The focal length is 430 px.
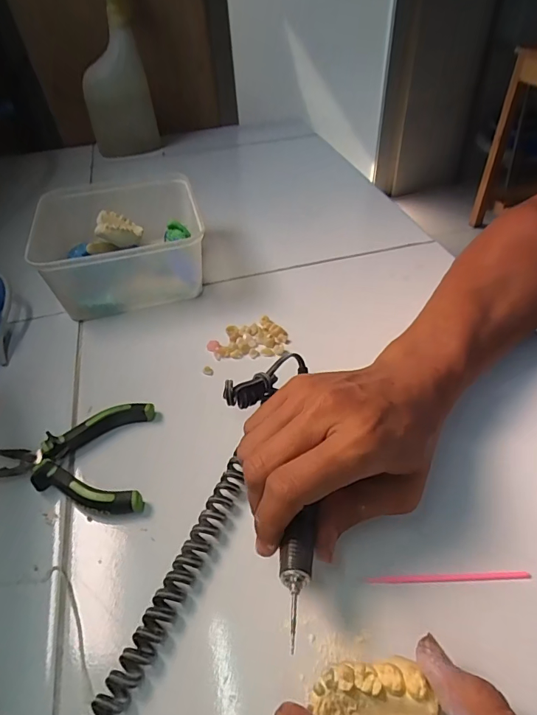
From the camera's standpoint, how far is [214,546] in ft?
0.869

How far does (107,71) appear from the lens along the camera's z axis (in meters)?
0.601

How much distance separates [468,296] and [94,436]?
30.1 centimetres

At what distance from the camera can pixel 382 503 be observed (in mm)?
248

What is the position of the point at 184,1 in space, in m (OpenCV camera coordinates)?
(-0.118, -0.502, 0.609)

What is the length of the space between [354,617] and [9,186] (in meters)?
0.767

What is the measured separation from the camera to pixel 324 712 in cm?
19.5

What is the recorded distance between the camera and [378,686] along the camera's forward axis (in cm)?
19.2

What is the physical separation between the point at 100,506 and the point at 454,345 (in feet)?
0.846

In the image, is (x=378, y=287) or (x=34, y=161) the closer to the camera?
(x=378, y=287)

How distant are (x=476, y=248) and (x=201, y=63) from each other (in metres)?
0.535

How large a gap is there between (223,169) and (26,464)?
79.4 centimetres

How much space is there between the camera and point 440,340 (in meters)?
0.303

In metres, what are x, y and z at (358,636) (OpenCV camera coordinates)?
(0.047, 0.148, 0.229)

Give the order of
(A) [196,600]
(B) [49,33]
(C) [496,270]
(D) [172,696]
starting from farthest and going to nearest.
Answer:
(B) [49,33], (C) [496,270], (A) [196,600], (D) [172,696]

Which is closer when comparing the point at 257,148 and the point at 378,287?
the point at 378,287

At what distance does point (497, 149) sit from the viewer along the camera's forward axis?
1663 millimetres

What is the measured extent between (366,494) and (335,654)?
82 millimetres

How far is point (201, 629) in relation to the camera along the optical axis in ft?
0.774

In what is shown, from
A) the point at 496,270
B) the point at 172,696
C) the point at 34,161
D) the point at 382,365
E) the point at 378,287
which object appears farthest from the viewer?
the point at 34,161

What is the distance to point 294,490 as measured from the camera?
0.210 meters

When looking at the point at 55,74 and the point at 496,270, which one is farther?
the point at 55,74

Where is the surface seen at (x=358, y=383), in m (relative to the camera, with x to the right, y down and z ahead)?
(0.054, 0.016, 0.259)
